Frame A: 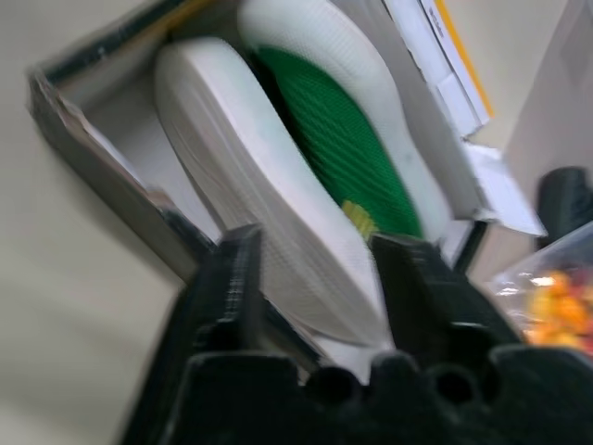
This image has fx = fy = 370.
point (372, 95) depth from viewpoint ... 14.7 centimetres.
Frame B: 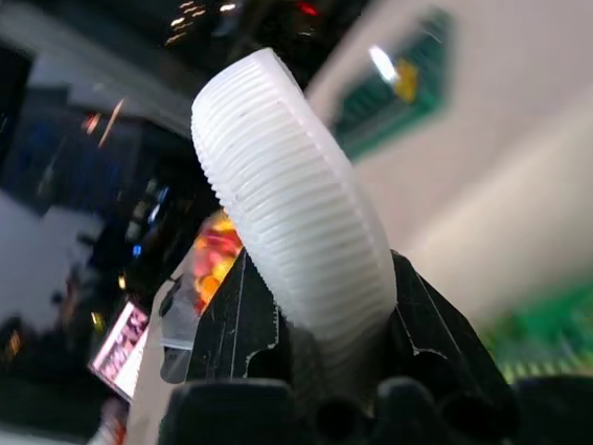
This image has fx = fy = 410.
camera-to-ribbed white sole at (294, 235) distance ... 5.9 centimetres.
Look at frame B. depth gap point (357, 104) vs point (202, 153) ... 36.5 centimetres.
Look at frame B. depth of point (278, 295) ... 6.3 centimetres.
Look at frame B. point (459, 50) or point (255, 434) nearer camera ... Point (255, 434).
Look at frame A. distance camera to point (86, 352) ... 14.8 centimetres.
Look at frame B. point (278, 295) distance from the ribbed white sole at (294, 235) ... 1.0 centimetres.
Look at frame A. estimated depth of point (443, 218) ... 18.2 centimetres.
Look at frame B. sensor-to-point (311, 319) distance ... 6.2 centimetres.
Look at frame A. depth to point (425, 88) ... 17.3 centimetres.
